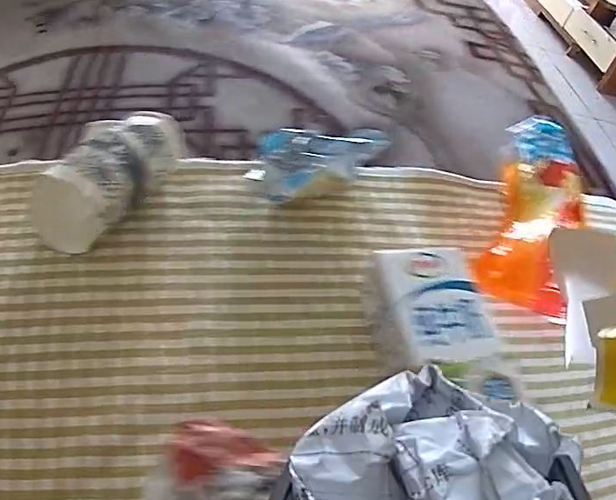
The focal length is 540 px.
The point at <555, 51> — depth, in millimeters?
2468 millimeters

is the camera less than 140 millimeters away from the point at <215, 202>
no

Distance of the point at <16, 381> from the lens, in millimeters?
236 millimeters

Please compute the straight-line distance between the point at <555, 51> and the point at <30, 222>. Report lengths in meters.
2.792 meters

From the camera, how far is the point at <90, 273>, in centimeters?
28.3 centimeters

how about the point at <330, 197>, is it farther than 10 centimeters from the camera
yes

